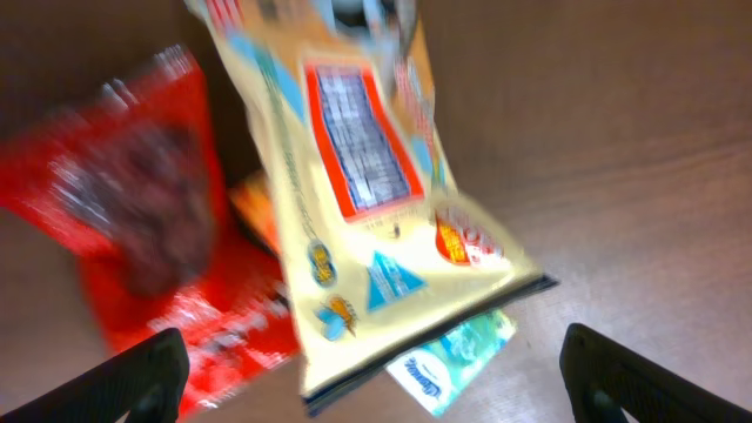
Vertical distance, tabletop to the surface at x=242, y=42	4.6 centimetres
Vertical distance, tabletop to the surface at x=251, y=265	3.9 centimetres
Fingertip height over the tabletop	14.3 centimetres
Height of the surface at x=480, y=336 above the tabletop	2.8 centimetres
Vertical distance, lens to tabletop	23.6 centimetres
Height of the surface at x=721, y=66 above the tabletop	0.0 centimetres
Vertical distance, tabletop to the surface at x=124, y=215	3.5 centimetres
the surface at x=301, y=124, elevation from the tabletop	5.0 centimetres
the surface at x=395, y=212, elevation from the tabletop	5.4 centimetres
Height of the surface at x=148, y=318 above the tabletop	4.1 centimetres
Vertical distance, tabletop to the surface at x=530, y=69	0.0 centimetres
